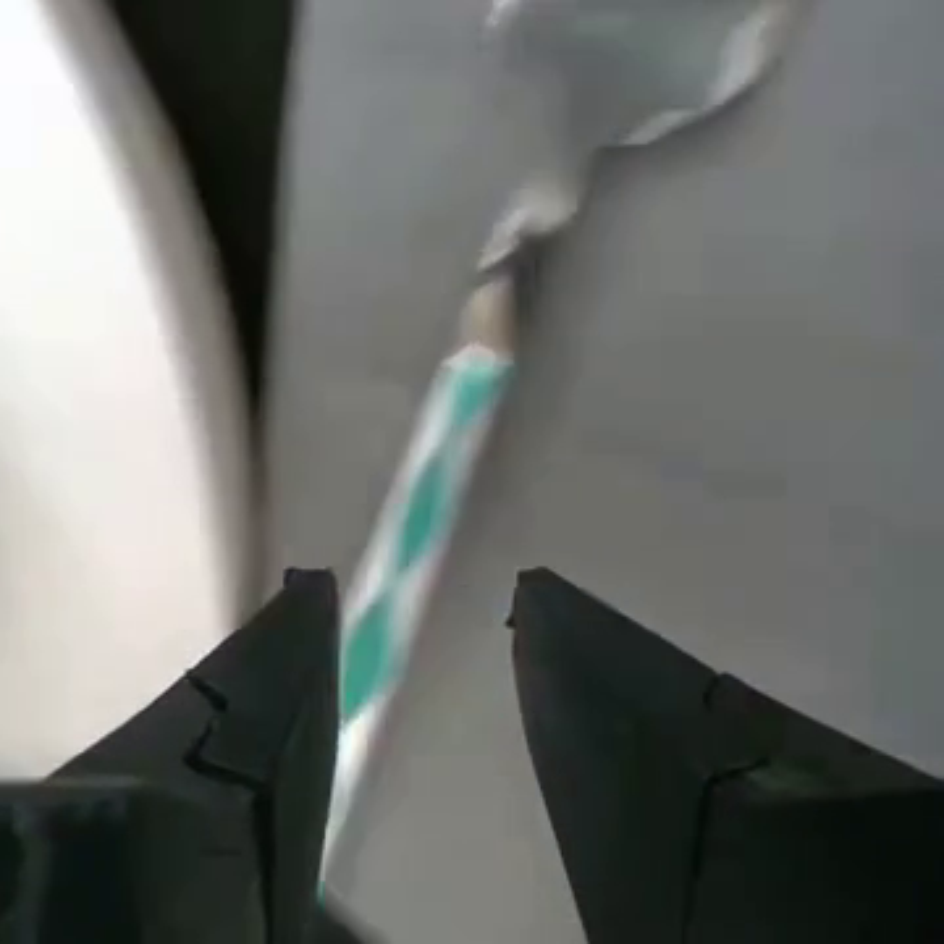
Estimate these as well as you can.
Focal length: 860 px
**From where this photo was taken, how far away is the fork at (431, 499)?**
The fork at (431, 499) has a depth from the camera of 5.1in.

**What is the two-direction offset between the gripper axis and the fork at (431, 499)?**
The end effector points straight at the fork at (431, 499) after shifting 0.0in to the left and 0.2in up.

